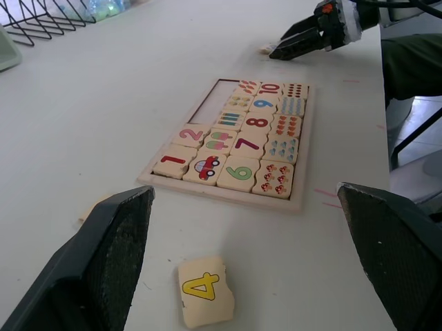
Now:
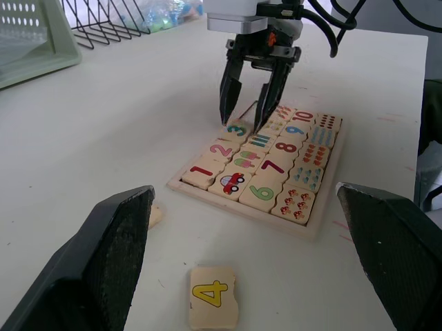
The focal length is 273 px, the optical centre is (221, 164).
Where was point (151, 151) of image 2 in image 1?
[115, 147]
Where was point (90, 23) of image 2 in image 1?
[25, 17]
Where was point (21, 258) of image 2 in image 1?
out of view
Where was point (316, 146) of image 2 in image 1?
[287, 117]
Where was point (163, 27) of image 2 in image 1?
[109, 14]
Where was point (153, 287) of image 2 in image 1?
[140, 292]
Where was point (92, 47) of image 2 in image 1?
[32, 44]
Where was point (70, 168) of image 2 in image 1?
[26, 179]
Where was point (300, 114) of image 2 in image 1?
[266, 87]
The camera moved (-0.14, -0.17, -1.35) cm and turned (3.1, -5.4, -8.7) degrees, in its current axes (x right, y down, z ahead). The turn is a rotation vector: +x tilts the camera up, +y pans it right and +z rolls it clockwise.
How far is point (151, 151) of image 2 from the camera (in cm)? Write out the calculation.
Same point in image 1: (115, 147)
Lens distortion: small
With the camera's turn undone = (115, 147) rotated by (-3.1, 5.4, 8.7) degrees = (146, 149)
Disparity in x = 146 - 151 = -5 px, too small to triangulate
Estimated depth ≈ 28.4 cm
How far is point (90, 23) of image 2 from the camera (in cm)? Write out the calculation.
Same point in image 1: (25, 17)
Lens distortion: small
With the camera's turn undone = (25, 17) rotated by (-3.1, 5.4, 8.7) degrees = (87, 19)
Disparity in y = 19 - 23 = -4 px, too small to triangulate
Estimated depth ≈ 73.1 cm
